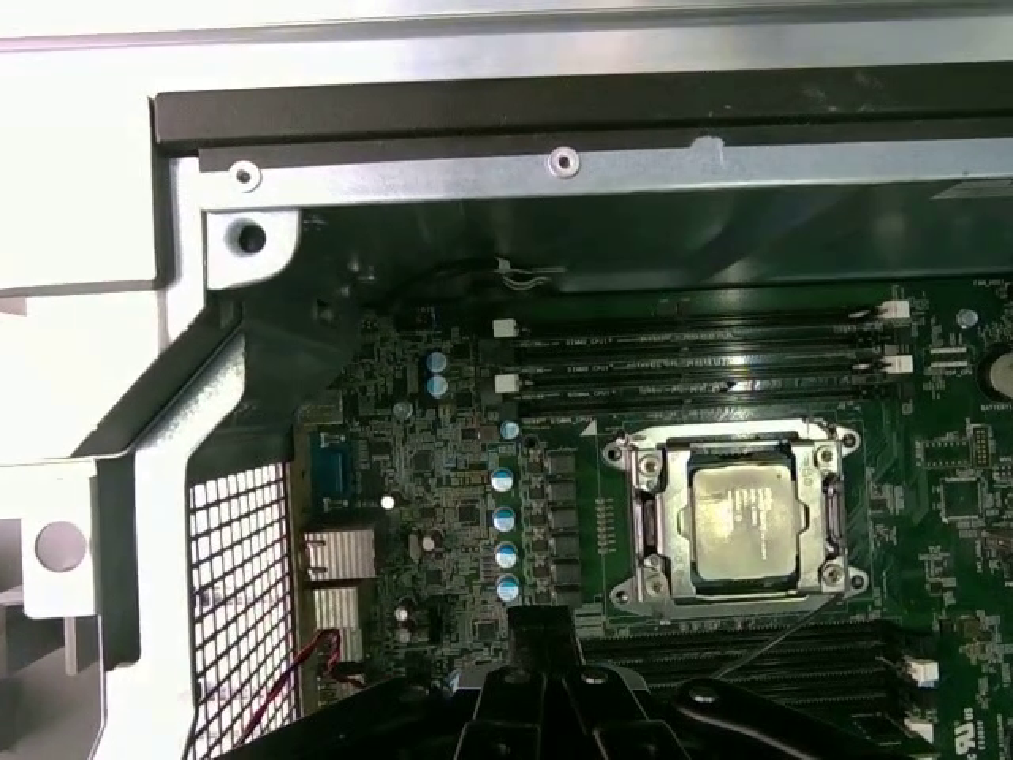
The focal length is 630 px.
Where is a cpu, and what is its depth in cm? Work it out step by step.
Position in the image: (752, 524)
Edges: (746, 461), (746, 581)
Span in the image = 581 - 461 = 120 px
Actual span ≈ 4.6 cm
Distance = focal length * actual span / span in the image = 630 * 4.6 / 120 = 24.1 cm
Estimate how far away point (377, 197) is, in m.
0.097
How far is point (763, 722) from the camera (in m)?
0.100
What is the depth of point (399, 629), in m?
0.232
